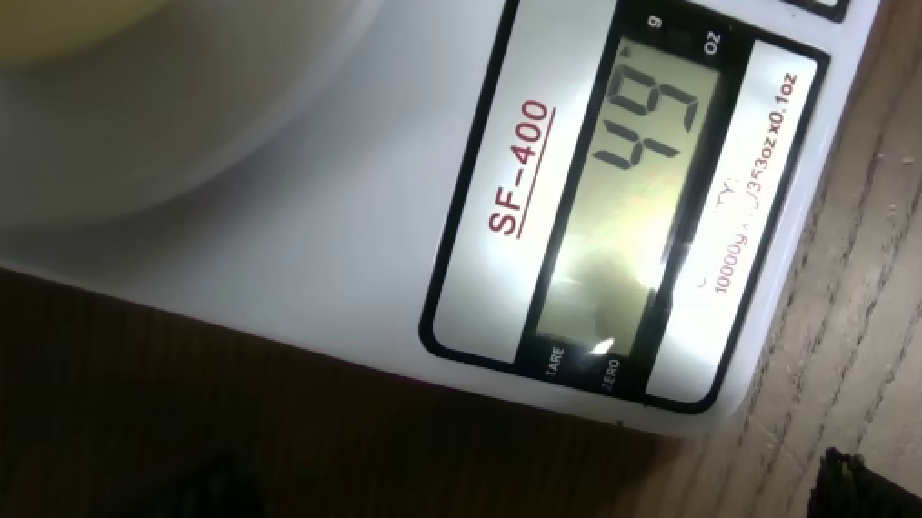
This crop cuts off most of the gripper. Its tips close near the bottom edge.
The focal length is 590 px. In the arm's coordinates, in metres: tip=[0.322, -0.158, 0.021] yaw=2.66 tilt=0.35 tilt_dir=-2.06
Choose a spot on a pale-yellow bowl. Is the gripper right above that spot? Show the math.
Pale-yellow bowl: at (40, 6)
Spot straight below the gripper: (533, 429)
Error right in the image ≈ -0.063 m
Error up in the image ≈ 0.070 m
Image right, in the arm's axes = (cos(yaw), sin(yaw)) = (cos(2.66), sin(2.66)) = (-0.886, 0.463)
Image up, in the arm's axes = (-sin(yaw), cos(yaw)) = (-0.463, -0.886)
Move = error right · image right + error up · image up = -0.063 · (-0.886, 0.463) + 0.070 · (-0.463, -0.886) = (0.023, -0.091) m
Goal = tip + move = (0.322, -0.158) + (0.023, -0.091) = (0.345, -0.249) m
Length of the move = √(0.023² + (-0.091)²) = 0.094 m
Lined up (within 0.02 m)? 0.094 ≥ 0.02, so no
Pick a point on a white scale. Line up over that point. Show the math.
White scale: at (506, 231)
Spot straight below the gripper: (533, 429)
Error right in the image ≈ -0.005 m
Error up in the image ≈ 0.042 m
Image right, in the arm's axes = (cos(yaw), sin(yaw)) = (cos(2.66), sin(2.66)) = (-0.886, 0.463)
Image up, in the arm's axes = (-sin(yaw), cos(yaw)) = (-0.463, -0.886)
Move = error right · image right + error up · image up = -0.005 · (-0.886, 0.463) + 0.042 · (-0.463, -0.886) = (-0.015, -0.040) m
Goal = tip + move = (0.322, -0.158) + (-0.015, -0.040) = (0.307, -0.198) m
Length of the move = √((-0.015)² + (-0.040)²) = 0.043 m
Lined up already (within 0.02 m)? 0.043 ≥ 0.02, so no
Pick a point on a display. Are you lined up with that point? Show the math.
Display: at (651, 120)
Spot straight below the gripper: (533, 429)
Error right in the image ≈ 0.020 m
Error up in the image ≈ 0.061 m
Image right, in the arm's axes = (cos(yaw), sin(yaw)) = (cos(2.66), sin(2.66)) = (-0.886, 0.463)
Image up, in the arm's axes = (-sin(yaw), cos(yaw)) = (-0.463, -0.886)
Move = error right · image right + error up · image up = 0.020 · (-0.886, 0.463) + 0.061 · (-0.463, -0.886) = (-0.046, -0.045) m
Goal = tip + move = (0.322, -0.158) + (-0.046, -0.045) = (0.276, -0.203) m
Length of the move = √((-0.046)² + (-0.045)²) = 0.064 m
Lined up (within 0.02 m)? 0.064 ≥ 0.02, so no
